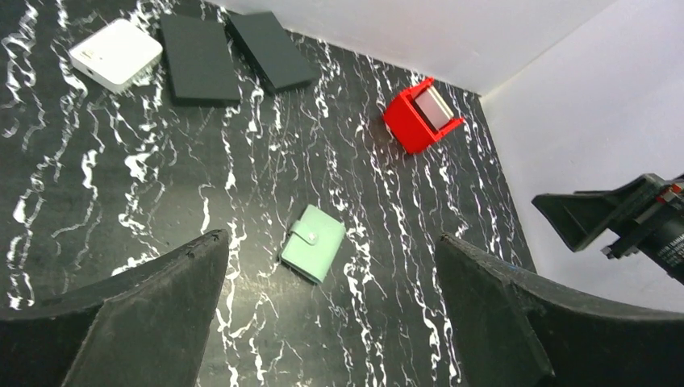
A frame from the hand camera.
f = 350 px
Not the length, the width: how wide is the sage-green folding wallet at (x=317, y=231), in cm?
Something like 8.2 cm.
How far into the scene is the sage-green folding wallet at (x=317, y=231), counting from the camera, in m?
That's 0.546 m.
